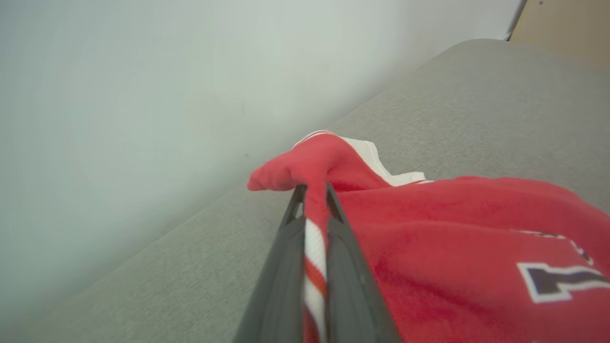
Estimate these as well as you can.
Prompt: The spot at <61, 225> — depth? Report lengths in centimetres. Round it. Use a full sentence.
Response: The camera sees the spot at <61, 225> at a depth of 30 cm.

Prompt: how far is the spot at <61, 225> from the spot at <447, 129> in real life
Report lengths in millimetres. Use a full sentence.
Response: The Euclidean distance from the spot at <447, 129> to the spot at <61, 225> measures 539 mm.

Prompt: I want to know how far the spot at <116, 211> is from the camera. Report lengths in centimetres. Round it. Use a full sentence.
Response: The spot at <116, 211> lies at roughly 34 cm from the camera.

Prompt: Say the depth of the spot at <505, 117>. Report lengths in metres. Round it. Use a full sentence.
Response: The estimated depth of the spot at <505, 117> from the camera is 0.31 m.

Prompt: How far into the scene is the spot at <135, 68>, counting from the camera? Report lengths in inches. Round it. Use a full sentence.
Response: The spot at <135, 68> is at a depth of 11 in.

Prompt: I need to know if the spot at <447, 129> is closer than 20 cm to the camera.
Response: No.

